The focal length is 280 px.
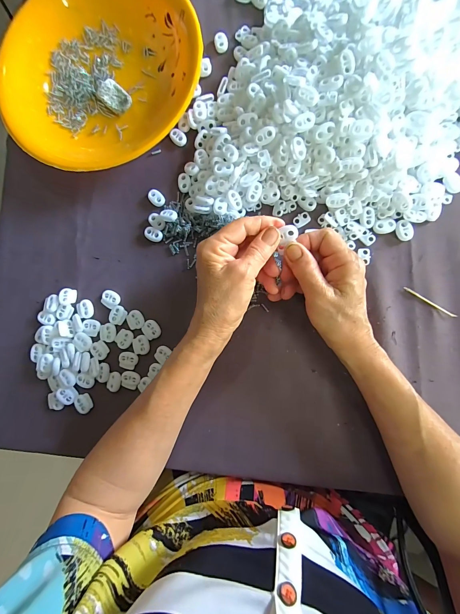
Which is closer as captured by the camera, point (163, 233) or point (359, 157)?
point (359, 157)

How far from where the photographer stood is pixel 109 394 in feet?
1.048

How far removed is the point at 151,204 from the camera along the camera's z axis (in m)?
0.331

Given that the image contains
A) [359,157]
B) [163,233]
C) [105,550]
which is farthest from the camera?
[163,233]

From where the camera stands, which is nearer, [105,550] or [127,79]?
[105,550]

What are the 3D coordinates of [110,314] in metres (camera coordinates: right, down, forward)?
(-0.139, 0.008, 0.322)

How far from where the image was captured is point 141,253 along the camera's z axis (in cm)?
33.0

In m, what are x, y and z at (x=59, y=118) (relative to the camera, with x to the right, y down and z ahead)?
(-0.214, -0.237, 0.349)

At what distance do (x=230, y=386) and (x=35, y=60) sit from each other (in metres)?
0.467

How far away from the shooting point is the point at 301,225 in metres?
0.308

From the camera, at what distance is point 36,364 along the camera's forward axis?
12.68 inches

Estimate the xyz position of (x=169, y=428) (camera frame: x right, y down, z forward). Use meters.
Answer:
(-0.059, 0.117, 0.266)

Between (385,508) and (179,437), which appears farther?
(385,508)

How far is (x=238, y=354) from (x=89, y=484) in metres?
0.184

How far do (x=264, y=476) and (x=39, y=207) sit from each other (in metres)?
0.418

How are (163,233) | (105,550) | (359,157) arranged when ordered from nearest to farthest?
(105,550) → (359,157) → (163,233)

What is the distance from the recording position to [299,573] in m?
0.186

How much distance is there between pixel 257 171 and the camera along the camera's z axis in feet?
0.986

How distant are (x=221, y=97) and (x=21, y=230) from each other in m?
0.292

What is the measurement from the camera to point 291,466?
0.973 ft

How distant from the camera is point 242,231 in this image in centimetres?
24.4

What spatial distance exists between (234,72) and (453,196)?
28.0 cm

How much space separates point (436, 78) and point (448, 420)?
0.333 metres
